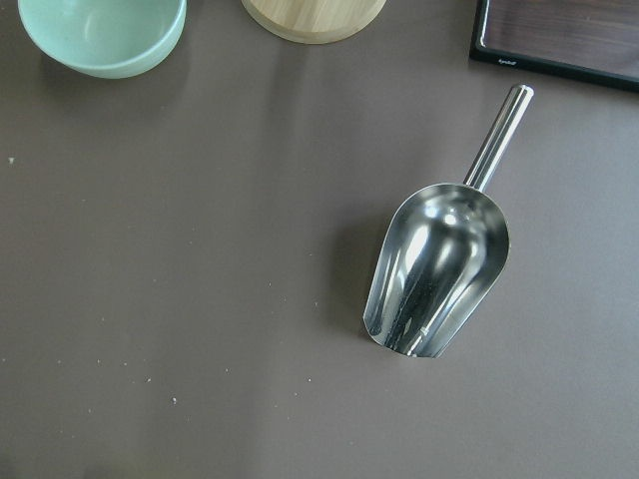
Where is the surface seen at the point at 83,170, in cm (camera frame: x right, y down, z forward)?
(-21.0, -6.0, 40.9)

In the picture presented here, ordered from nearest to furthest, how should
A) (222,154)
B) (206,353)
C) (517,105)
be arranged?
(517,105), (206,353), (222,154)

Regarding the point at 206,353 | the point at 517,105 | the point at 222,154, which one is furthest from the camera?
the point at 222,154

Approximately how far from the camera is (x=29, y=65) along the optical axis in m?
0.421

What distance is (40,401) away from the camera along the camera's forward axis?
380 mm

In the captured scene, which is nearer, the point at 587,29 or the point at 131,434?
the point at 131,434

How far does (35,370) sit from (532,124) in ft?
1.597

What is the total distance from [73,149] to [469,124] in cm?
35.9

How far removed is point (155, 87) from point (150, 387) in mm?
265

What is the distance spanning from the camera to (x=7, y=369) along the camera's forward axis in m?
0.383

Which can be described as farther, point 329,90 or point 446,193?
point 329,90

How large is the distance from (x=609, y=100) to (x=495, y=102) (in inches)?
4.29

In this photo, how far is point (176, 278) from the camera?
0.398m

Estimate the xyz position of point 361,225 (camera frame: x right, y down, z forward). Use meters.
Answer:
(0.037, -0.012, 0.409)

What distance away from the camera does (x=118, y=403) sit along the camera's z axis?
38.2 centimetres

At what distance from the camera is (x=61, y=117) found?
0.415 meters

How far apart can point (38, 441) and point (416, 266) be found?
342 millimetres

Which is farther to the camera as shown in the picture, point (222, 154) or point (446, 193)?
point (222, 154)

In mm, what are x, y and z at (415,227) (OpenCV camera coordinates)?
(79, -9, 383)

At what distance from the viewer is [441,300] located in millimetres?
378

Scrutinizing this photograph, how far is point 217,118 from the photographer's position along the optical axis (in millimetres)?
419

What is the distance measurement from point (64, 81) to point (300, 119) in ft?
0.714

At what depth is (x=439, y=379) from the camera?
39.2cm
